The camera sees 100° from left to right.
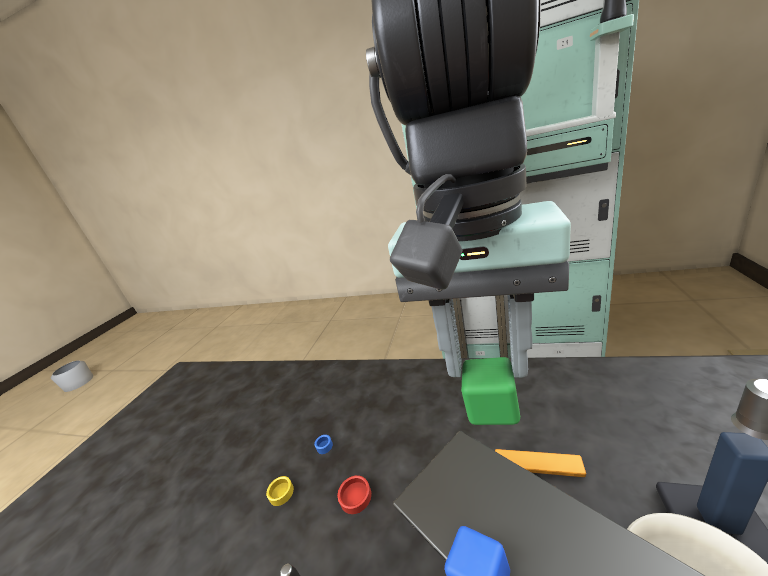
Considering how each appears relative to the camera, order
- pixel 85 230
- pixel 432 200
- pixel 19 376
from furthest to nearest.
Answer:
pixel 85 230
pixel 19 376
pixel 432 200

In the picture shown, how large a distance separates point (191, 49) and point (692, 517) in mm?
3259

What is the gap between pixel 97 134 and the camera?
9.261 feet

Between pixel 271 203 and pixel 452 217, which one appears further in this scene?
pixel 271 203

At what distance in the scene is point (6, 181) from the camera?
2913 mm

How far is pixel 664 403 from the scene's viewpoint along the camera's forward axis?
524 mm

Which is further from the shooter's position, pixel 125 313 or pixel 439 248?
pixel 125 313

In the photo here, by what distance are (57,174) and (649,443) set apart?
4674 millimetres

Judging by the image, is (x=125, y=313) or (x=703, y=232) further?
(x=125, y=313)

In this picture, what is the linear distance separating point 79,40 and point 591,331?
3.909 m

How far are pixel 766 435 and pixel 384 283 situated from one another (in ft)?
8.428

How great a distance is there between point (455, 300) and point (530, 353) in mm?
350

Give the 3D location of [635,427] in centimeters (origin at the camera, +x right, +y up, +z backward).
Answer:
(39.1, -21.7, -50.0)

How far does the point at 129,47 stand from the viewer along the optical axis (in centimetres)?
239.9

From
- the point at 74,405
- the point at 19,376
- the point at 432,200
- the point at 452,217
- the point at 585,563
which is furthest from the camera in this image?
the point at 19,376

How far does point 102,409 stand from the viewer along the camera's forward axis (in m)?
2.235

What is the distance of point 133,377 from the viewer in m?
2.532

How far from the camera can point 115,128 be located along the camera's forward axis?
2.751m

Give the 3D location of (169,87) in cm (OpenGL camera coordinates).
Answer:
(-164.8, 154.0, -246.8)

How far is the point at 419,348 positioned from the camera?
2.063 metres

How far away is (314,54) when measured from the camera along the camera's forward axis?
212.7 cm

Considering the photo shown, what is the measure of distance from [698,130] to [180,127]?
3554mm

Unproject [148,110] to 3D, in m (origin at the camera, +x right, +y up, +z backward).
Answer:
(-1.905, 1.436, -2.600)
